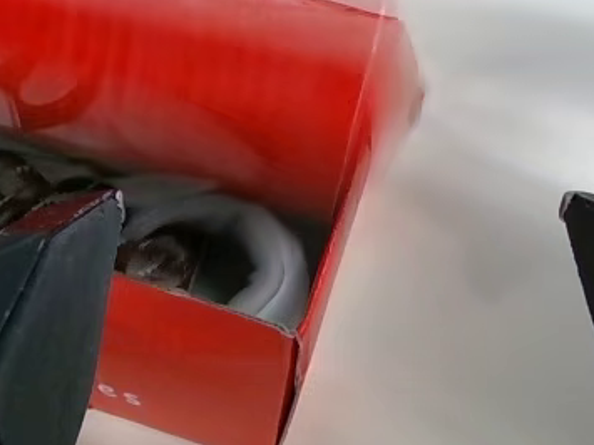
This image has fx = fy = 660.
Question: So how far away from us is the pale shoes near [209, 240] in this picture? Roughly is fine.
Answer: About 234 millimetres from the camera.

Question: Next: pixel [255, 439] or pixel [57, 213], which is closer to the camera?
Answer: Pretty sure it's pixel [57, 213].

Question: Find the distance between pixel [138, 233] and the camera. Roughly is fine.
Answer: The depth is 231 millimetres.

Question: what depth is pixel [24, 296] at
Roughly is fine.
Answer: Approximately 68 millimetres.

Question: Which object lies further away from the lens, pixel [7, 245] or pixel [261, 429]?
Answer: That's pixel [261, 429].

Question: How far is pixel [101, 301] from me, looking through this camera? Roughly is fine.
Answer: It's 93 millimetres away.

Question: Please give distance of the pale shoes near [209, 240] from pixel [7, 245]. Roughly is fine.
Answer: Approximately 158 millimetres.

